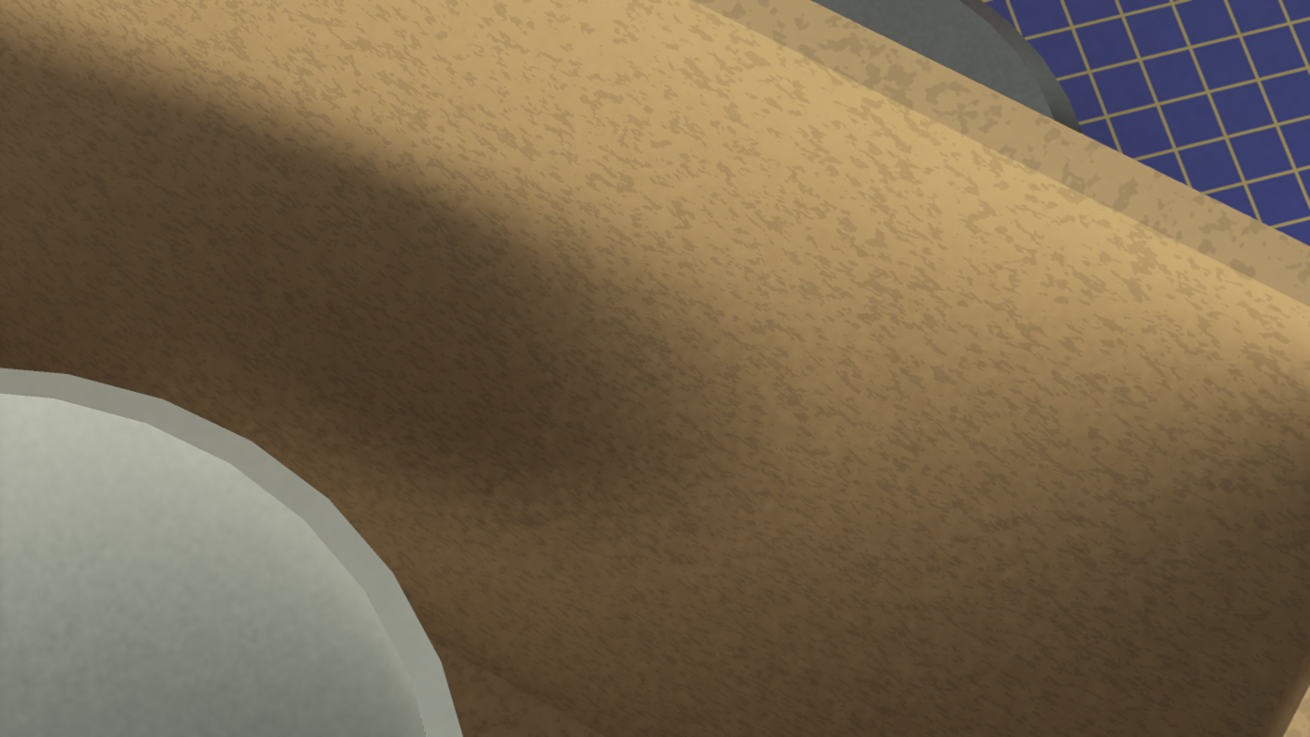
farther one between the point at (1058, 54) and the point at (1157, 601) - the point at (1058, 54)
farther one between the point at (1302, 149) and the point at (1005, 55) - the point at (1302, 149)
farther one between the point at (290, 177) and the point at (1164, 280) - the point at (290, 177)
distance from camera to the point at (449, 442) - 38.5 cm
